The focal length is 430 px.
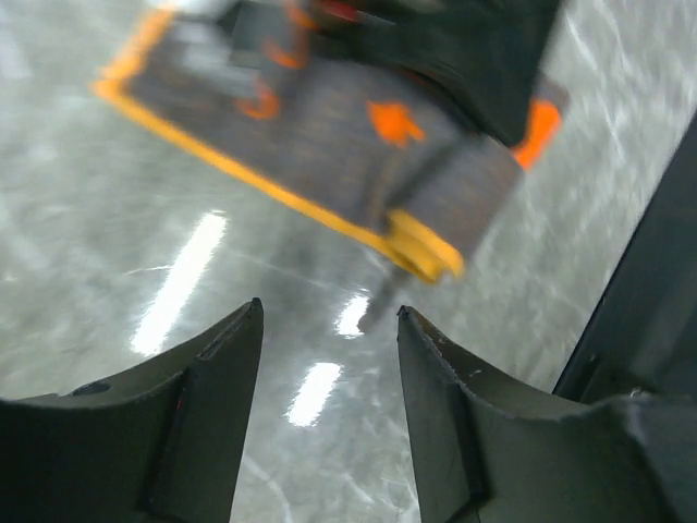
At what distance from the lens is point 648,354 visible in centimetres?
29.1

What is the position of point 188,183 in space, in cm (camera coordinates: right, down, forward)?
(-8.9, -4.5, 23.8)

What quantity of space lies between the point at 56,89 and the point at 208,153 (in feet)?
0.28

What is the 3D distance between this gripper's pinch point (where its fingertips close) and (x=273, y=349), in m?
0.11

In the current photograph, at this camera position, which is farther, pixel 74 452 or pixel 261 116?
pixel 261 116

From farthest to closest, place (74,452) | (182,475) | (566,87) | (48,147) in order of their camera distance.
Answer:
(566,87)
(48,147)
(182,475)
(74,452)

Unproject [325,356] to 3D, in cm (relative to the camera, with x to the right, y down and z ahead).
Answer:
(-1.3, 5.5, 25.5)

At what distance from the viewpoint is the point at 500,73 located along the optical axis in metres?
0.20

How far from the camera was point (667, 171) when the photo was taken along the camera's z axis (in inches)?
11.50

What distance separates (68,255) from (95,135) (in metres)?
0.07

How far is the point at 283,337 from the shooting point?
25.0 centimetres

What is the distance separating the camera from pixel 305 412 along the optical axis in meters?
0.26

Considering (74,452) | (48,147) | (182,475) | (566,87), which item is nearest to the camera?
(74,452)

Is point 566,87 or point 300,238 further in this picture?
point 566,87

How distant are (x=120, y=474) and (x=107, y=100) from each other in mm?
228

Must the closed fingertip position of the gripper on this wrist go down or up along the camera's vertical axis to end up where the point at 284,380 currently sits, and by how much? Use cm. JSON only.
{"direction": "down", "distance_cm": 5.1}

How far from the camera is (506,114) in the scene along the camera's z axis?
0.710 ft

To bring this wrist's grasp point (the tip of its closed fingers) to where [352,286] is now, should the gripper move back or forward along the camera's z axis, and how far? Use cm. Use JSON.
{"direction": "forward", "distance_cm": 10.7}

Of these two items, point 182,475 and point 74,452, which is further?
point 182,475

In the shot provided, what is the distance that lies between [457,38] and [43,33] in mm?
214

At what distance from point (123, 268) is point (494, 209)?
0.681ft

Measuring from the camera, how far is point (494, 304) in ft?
0.90

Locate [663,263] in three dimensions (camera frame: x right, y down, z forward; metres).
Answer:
(0.219, -0.001, 0.292)

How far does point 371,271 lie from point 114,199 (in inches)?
5.91

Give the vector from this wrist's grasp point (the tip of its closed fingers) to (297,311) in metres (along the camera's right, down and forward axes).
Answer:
(-0.023, 0.010, 0.102)

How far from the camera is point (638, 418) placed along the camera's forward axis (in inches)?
1.30

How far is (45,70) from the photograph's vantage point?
0.733 feet
